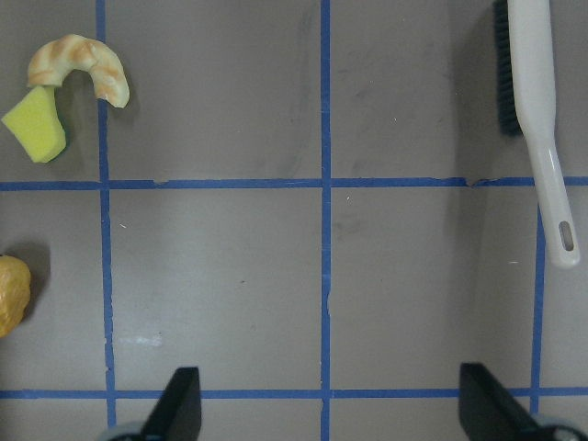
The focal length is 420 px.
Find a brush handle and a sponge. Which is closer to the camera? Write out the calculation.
Brush handle: pixel (558, 227), depth ≈ 39.0 cm
Sponge: pixel (33, 123), depth ≈ 44.2 cm
Compare the depths: 39.0 < 44.2
Closer: brush handle
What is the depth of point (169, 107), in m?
0.46
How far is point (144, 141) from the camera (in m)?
0.47
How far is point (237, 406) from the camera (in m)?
0.48
